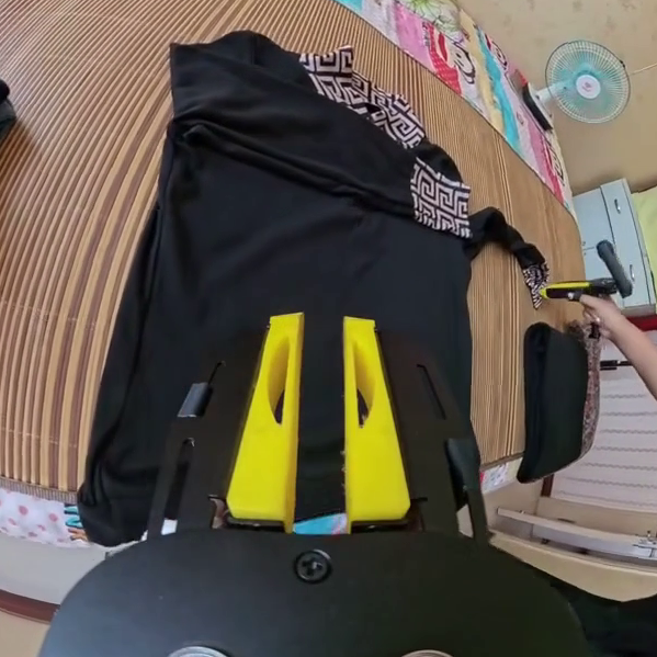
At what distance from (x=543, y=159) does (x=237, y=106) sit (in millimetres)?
1137

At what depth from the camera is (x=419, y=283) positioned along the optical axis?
0.403 m

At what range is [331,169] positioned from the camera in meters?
0.339

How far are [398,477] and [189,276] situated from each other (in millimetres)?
237

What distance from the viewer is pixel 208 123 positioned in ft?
0.814

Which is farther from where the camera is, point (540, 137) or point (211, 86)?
point (540, 137)

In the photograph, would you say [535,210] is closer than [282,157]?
No

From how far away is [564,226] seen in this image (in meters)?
0.855

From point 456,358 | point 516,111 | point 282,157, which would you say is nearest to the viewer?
point 282,157

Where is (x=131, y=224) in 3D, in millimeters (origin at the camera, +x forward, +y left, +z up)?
(225, 170, 89)

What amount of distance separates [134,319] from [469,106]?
847 mm

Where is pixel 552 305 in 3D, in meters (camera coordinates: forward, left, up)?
(0.701, -0.602, 0.060)

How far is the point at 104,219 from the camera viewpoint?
213 millimetres

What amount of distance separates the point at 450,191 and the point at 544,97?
1.196m

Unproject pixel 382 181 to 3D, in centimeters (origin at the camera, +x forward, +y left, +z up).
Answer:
(38.9, -7.3, 19.9)

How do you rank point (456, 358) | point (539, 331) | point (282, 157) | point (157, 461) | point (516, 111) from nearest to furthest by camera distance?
point (157, 461), point (282, 157), point (456, 358), point (539, 331), point (516, 111)

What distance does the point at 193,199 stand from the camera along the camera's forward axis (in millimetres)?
252

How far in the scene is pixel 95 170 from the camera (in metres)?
0.206

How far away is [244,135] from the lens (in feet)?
0.904

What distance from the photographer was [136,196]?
22.8cm

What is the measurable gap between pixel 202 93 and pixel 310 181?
15.6cm

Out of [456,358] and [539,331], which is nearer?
[456,358]

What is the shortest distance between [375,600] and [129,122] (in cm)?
36.7
